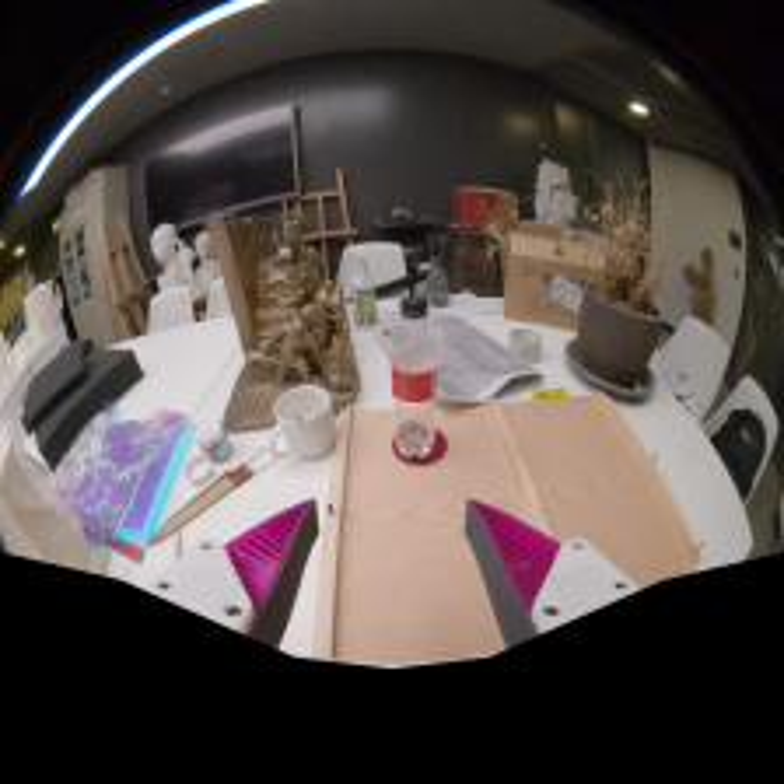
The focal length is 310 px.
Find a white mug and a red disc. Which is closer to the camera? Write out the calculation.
White mug: pixel (313, 432), depth ≈ 43.6 cm
Red disc: pixel (439, 446), depth ≈ 48.2 cm
Compare the depths: 43.6 < 48.2
Closer to the camera: white mug
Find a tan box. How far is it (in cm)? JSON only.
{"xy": [540, 253], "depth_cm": 75.9}
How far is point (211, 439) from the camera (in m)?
0.44
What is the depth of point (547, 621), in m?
0.06
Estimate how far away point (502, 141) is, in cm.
175.3
